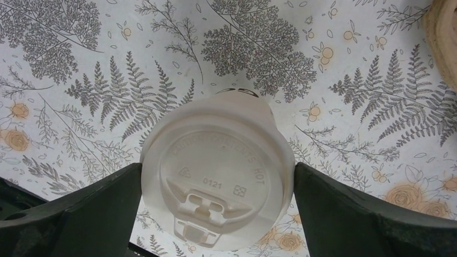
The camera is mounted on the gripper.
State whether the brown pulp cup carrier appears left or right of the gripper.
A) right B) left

A) right

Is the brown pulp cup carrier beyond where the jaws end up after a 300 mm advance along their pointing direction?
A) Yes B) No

B) No

